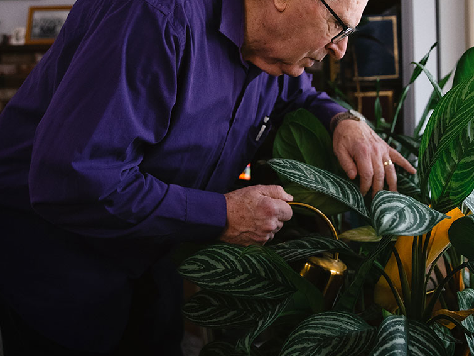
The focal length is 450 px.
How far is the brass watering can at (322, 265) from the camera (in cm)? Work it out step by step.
Edges: (312, 205), (328, 309)
Actual size: about 18.2 cm
Size in the image = sqrt((328 - 312)^2 + (309 - 205)^2) = 105 px
Depth = focal length * actual size / size in the image = 450 * 18.2 / 105 = 78.0 cm
